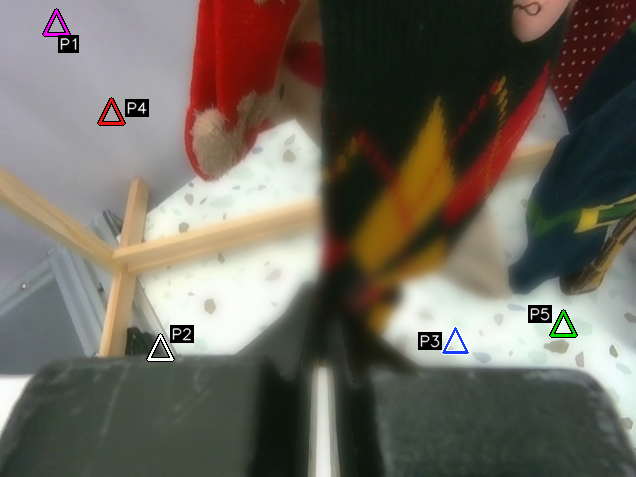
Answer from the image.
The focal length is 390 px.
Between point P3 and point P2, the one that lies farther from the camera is point P2.
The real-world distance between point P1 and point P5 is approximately 54.7 cm.
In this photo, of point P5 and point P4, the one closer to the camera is point P5.
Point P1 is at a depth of 36.3 cm.
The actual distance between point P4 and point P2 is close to 27.4 cm.
